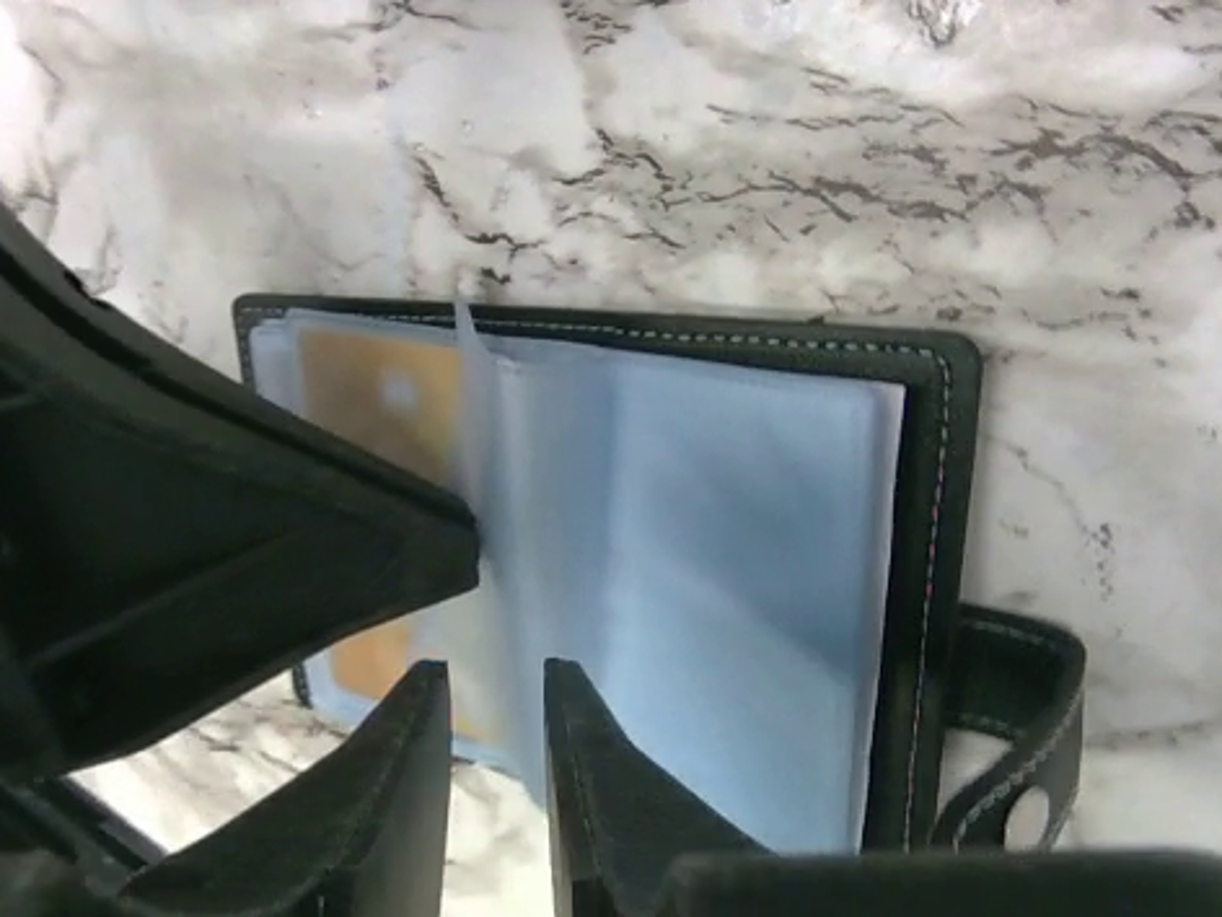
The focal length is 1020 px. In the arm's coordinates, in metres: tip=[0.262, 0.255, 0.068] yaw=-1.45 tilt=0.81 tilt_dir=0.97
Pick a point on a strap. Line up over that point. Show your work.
Strap: at (1016, 667)
Where the gripper would land: (643, 596)
Offset right in the picture: about 0.060 m
Offset up in the picture: about 0.002 m
Picture right, in the arm's axes = (cos(yaw), sin(yaw)) = (cos(-1.45), sin(-1.45)) = (0.121, -0.993)
Picture up, in the arm's axes = (-sin(yaw), cos(yaw)) = (0.993, 0.121)
Move = offset right * picture right + offset up * picture up = 0.060 * (0.121, -0.993) + 0.002 * (0.993, 0.121) = (0.009, -0.059) m
New position = tip + move = (0.262, 0.255) + (0.009, -0.059) = (0.271, 0.196) m
Length of the move = sqrt(0.009^2 + (-0.059)^2) = 0.060 m
Lined up to begin with (within 0.02 m)? 0.060 >= 0.02, so no
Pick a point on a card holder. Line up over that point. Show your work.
Card holder: at (948, 674)
Where the gripper would land: (643, 596)
Offset right in the picture: about 0.051 m
Offset up in the picture: about -0.001 m
Picture right, in the arm's axes = (cos(yaw), sin(yaw)) = (cos(-1.45), sin(-1.45)) = (0.121, -0.993)
Picture up, in the arm's axes = (-sin(yaw), cos(yaw)) = (0.993, 0.121)
Move = offset right * picture right + offset up * picture up = 0.051 * (0.121, -0.993) + (-0.001) * (0.993, 0.121) = (0.005, -0.051) m
New position = tip + move = (0.262, 0.255) + (0.005, -0.051) = (0.267, 0.204) m
Length of the move = sqrt(0.005^2 + (-0.051)^2) = 0.051 m
Lined up to begin with (within 0.02 m)? 0.051 >= 0.02, so no
